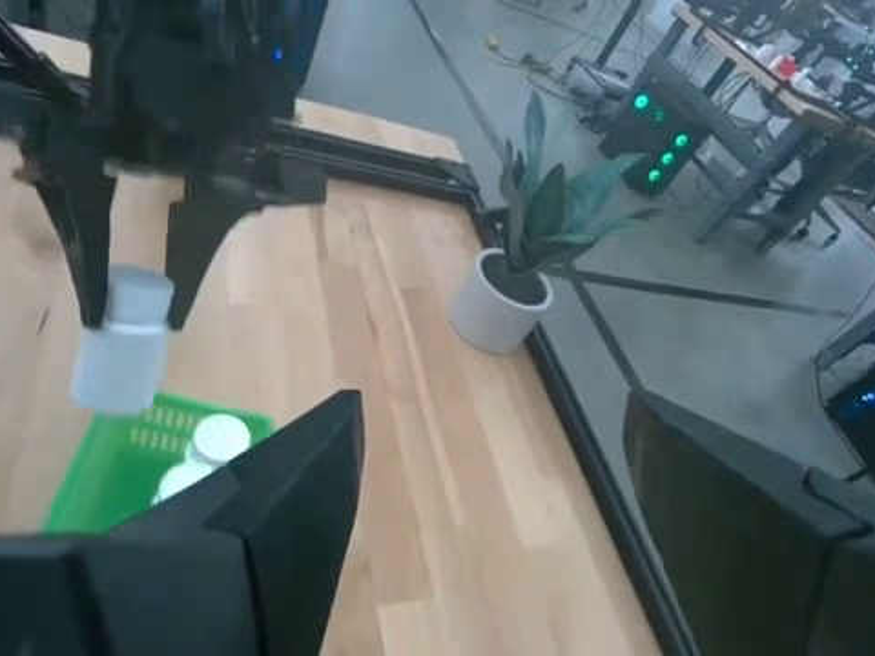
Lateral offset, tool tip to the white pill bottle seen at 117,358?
Left by 6.5 inches.
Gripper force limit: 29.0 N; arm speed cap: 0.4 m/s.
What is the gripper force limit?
29.0 N
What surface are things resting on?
They are on a light wooden tabletop with a black rail along its edge.
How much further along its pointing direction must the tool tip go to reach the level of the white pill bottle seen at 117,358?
6.7 inches.
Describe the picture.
A black gripper holds a white bottle near a green basket with more white-topped containers, with a potted plant on the wooden table and computer equipment in the background.
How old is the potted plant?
Can't tell from the photo.
